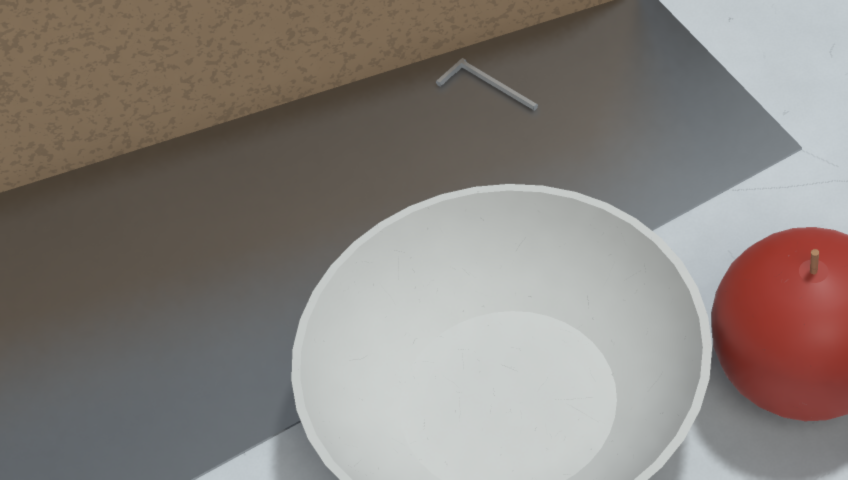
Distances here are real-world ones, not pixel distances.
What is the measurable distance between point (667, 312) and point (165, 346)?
18.6 centimetres

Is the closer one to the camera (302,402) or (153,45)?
(302,402)

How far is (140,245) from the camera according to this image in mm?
697

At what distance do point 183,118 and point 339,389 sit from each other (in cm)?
15.7

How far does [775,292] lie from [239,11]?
0.776 ft

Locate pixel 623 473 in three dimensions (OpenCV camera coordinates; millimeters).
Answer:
(65, 76, 590)

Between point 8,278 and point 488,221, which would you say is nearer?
point 488,221

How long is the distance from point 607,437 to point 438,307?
8.0 cm

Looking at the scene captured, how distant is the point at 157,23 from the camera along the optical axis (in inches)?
26.76

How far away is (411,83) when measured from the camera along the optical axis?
0.73 metres

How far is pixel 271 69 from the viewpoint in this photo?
2.349 feet

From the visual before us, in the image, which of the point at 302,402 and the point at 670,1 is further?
the point at 670,1

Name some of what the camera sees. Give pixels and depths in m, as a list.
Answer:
- hex key (486, 78): 0.724 m

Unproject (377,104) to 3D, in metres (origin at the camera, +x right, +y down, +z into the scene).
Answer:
(-0.019, -0.054, 0.726)

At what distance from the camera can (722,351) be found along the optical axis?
1.954 ft

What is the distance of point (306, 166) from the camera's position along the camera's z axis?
2.332ft

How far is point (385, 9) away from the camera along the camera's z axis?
2.329 feet

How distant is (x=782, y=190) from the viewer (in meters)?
0.68
